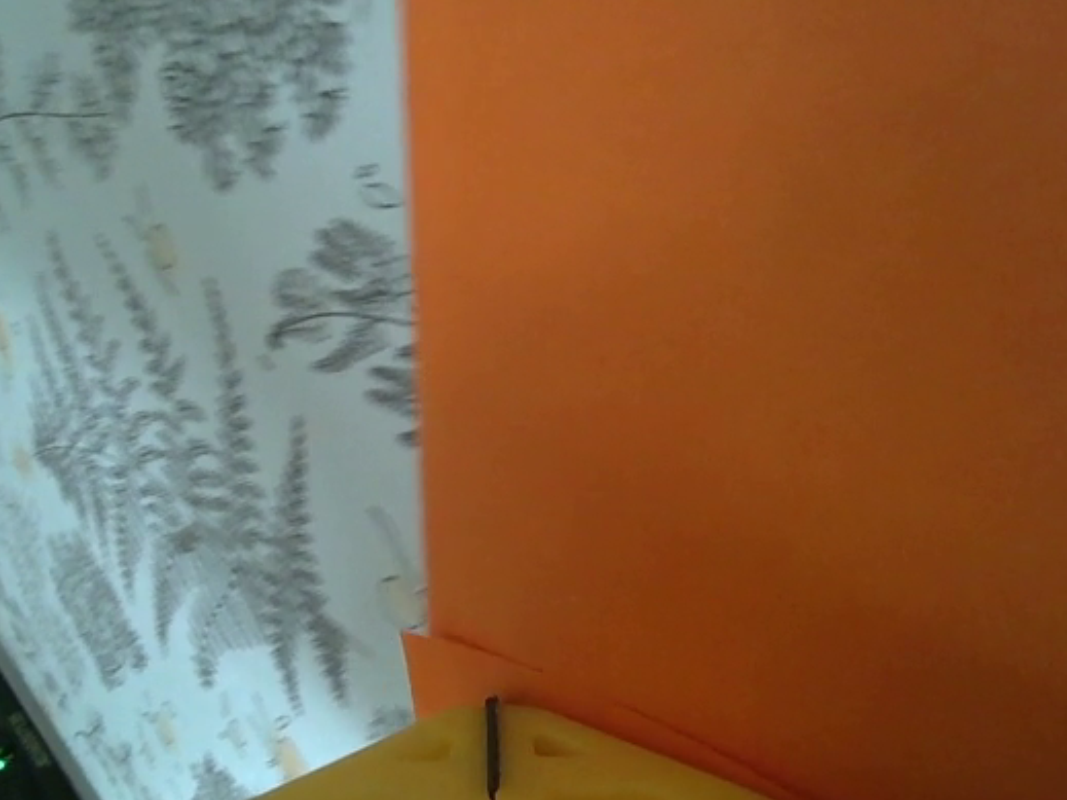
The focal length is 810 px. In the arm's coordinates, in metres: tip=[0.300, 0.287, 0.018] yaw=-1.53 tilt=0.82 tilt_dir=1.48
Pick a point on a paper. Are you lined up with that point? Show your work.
Paper: pixel (745, 356)
Going straight down, the gripper lands at: (526, 721)
Gap right in the picture ≈ 0.024 m
Gap up in the picture ≈ 0.049 m
Picture right, in the arm's axes = (cos(yaw), sin(yaw)) = (cos(-1.53), sin(-1.53)) = (0.041, -0.999)
Picture up, in the arm's axes = (-sin(yaw), cos(yaw)) = (0.999, 0.041)
Move = gap right × picture right + gap up × picture up = 0.024 × (0.041, -0.999) + 0.049 × (0.999, 0.041) = (0.050, -0.022) m
Target = tip + move = (0.300, 0.287) + (0.050, -0.022) = (0.350, 0.265) m
Distance to move = √(0.050² + (-0.022)²) = 0.055 m
Lined up (within 0.02 m)? 0.055 ≥ 0.02, so no
